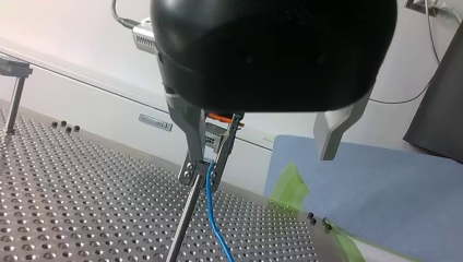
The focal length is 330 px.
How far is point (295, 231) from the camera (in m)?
0.547
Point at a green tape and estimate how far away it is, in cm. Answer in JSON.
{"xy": [289, 192], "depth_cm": 65.9}
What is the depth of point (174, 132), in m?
1.082
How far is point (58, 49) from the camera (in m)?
1.243
